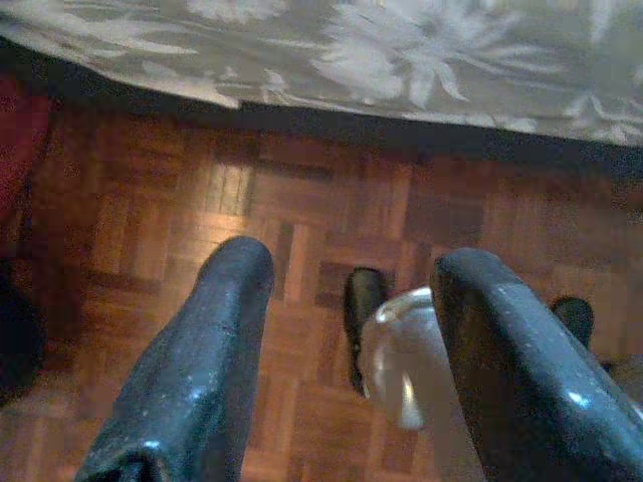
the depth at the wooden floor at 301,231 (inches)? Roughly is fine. It's roughly 27 inches from the lens.
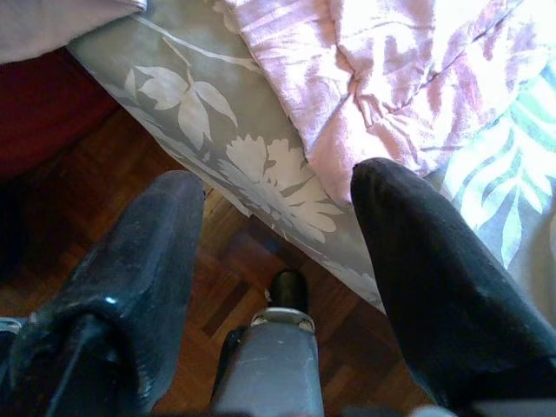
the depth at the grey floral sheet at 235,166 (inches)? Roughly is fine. It's roughly 11 inches from the lens.
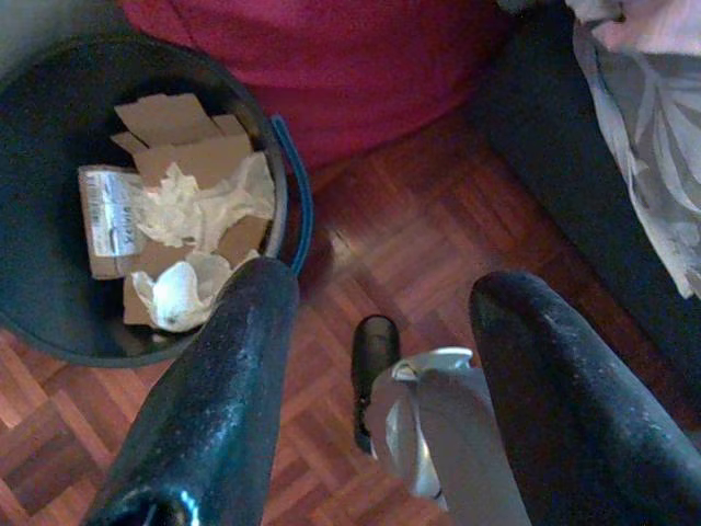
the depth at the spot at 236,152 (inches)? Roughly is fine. It's roughly 19 inches from the lens.
